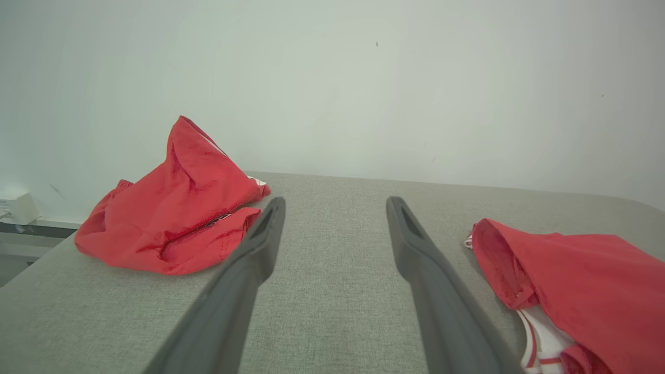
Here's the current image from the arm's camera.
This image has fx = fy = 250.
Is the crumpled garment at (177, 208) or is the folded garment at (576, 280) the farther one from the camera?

the crumpled garment

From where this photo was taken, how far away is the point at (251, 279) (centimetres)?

around 7.6 cm

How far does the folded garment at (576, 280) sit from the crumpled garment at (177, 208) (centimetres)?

around 40.4 cm

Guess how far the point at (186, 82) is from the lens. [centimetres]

around 56.1 cm

